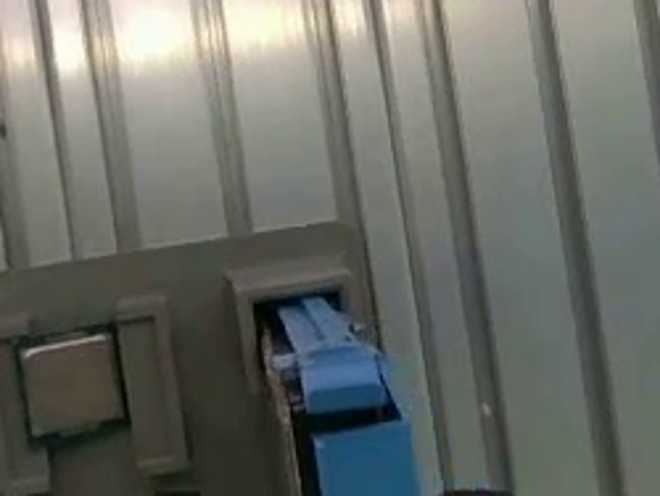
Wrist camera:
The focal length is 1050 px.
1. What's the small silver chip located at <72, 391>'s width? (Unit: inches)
1.2
